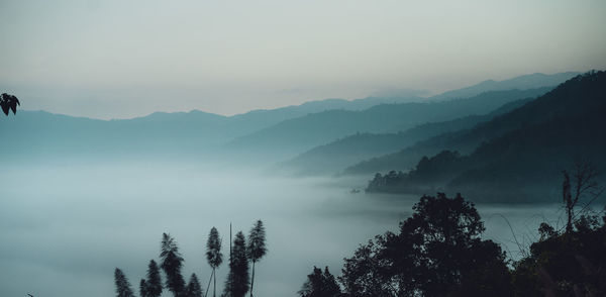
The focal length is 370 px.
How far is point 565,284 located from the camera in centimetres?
1171

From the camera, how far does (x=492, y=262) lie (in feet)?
71.6

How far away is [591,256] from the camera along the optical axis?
52.3ft

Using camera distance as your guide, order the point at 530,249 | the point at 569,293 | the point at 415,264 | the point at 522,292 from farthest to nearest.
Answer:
the point at 415,264 → the point at 530,249 → the point at 522,292 → the point at 569,293

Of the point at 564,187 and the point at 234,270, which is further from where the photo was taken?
the point at 234,270

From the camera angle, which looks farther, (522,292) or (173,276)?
(173,276)

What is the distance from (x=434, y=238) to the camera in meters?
29.0

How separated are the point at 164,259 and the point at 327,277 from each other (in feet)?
99.6

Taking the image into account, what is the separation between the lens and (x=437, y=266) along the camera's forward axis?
1080 inches

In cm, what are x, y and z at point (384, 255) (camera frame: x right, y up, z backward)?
(633, -829, -2894)

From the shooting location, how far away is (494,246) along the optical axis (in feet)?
89.4

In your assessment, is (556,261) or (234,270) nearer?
(556,261)

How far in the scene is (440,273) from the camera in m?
27.1

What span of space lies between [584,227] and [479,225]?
394 inches

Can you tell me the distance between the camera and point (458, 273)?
92.9ft

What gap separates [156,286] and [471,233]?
4307 centimetres

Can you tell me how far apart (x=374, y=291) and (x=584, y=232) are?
14.7 m

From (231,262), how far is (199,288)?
13.6m

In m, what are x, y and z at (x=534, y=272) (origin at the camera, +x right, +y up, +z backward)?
(9.31, -4.97, -14.93)

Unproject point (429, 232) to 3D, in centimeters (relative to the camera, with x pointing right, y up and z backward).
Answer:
(987, -657, -2897)

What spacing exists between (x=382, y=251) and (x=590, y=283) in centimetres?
2230

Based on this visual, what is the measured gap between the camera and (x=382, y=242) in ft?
99.9

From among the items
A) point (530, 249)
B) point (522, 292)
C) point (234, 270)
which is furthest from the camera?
point (234, 270)
